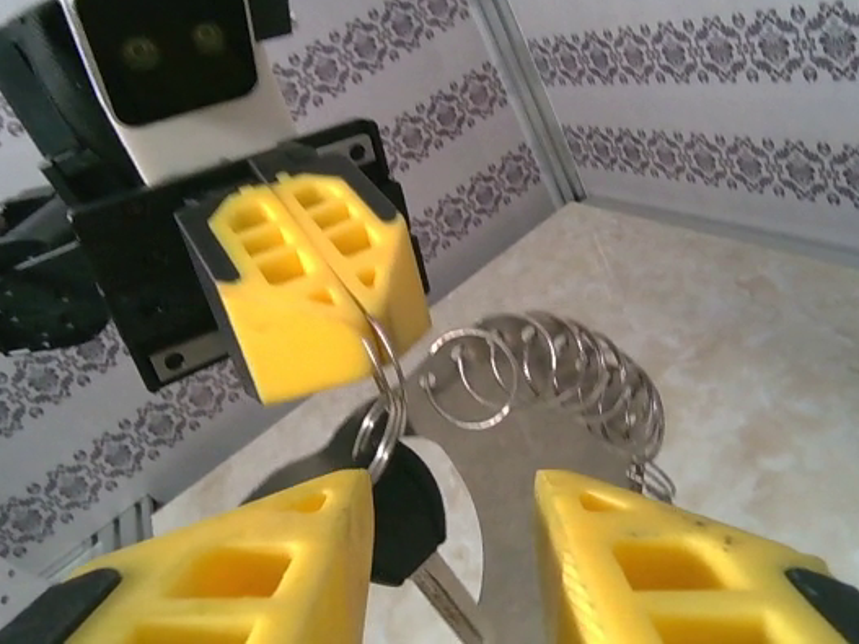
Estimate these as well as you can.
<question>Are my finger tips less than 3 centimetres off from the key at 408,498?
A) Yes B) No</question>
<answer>B</answer>
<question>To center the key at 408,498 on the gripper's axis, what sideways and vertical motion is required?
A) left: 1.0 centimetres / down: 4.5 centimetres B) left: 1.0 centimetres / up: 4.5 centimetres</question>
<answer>A</answer>
